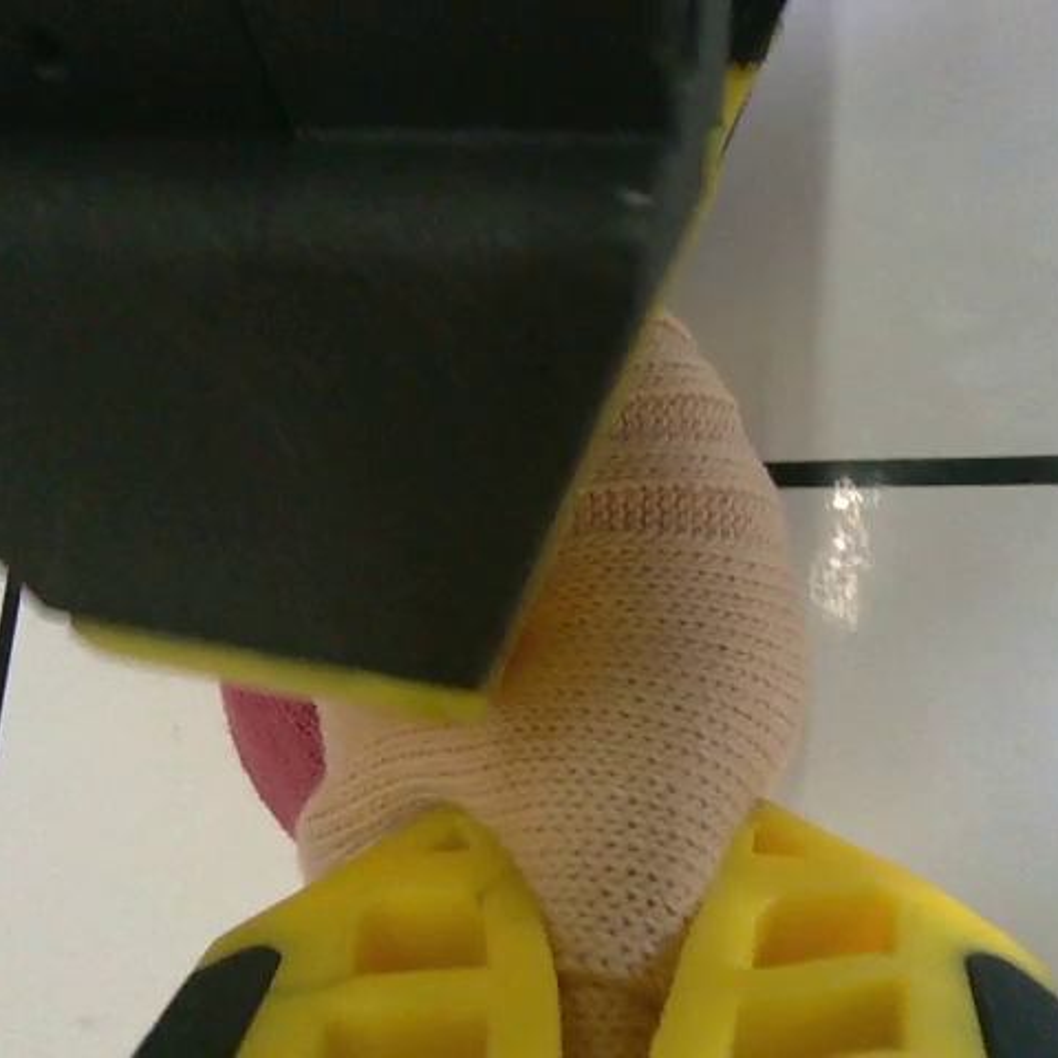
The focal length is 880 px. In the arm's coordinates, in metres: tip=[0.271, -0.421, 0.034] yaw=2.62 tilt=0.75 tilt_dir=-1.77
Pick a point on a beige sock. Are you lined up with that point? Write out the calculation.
Beige sock: pixel (668, 640)
Spot straight below the gripper: (620, 831)
Gap right in the picture ≈ 0.015 m
Gap up in the picture ≈ 0.020 m
Picture right, in the arm's axes = (cos(yaw), sin(yaw)) = (cos(2.62), sin(2.62)) = (-0.867, 0.498)
Picture up, in the arm's axes = (-sin(yaw), cos(yaw)) = (-0.498, -0.867)
Move = gap right × picture right + gap up × picture up = 0.015 × (-0.867, 0.498) + 0.020 × (-0.498, -0.867) = (-0.023, -0.010) m
New position = tip + move = (0.271, -0.421) + (-0.023, -0.010) = (0.248, -0.431) m
Distance to move = √((-0.023)² + (-0.010)²) = 0.025 m
Lined up (within 0.02 m)? 0.025 ≥ 0.02, so no
